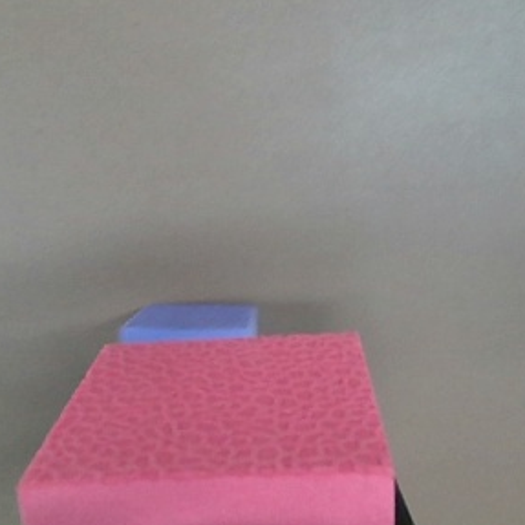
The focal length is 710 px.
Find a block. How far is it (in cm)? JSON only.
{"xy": [205, 496], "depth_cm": 10.7}
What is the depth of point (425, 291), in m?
0.371
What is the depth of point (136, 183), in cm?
36.8
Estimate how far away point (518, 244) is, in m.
0.367
